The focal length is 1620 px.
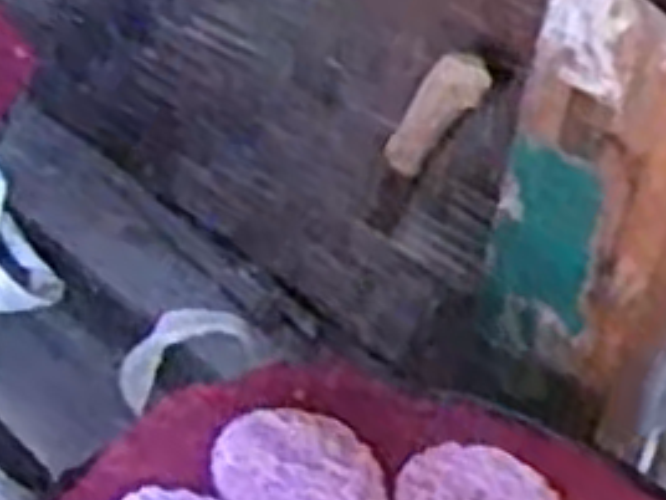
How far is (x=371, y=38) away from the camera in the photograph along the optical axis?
115.0cm

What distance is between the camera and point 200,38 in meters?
1.377

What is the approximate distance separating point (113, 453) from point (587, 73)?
331 millimetres

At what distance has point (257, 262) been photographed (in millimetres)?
1344

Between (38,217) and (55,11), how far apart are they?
0.852 ft

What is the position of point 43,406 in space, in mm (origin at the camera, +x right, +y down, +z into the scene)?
(-237, 128, 1309)

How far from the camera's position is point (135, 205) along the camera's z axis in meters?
1.439

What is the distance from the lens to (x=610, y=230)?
0.907m

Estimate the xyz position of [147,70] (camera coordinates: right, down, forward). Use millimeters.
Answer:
(-169, -164, 1472)

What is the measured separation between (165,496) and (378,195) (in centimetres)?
51.8

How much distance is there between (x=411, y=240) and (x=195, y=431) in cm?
45.8

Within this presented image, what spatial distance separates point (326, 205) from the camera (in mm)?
1262

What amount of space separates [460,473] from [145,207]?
72.3 cm

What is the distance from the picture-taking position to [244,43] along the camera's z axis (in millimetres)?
1303

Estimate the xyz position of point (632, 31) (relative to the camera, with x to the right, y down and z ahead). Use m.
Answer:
(0.151, -0.111, 0.846)

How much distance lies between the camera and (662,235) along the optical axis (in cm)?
87.3

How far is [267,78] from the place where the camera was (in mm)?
1286
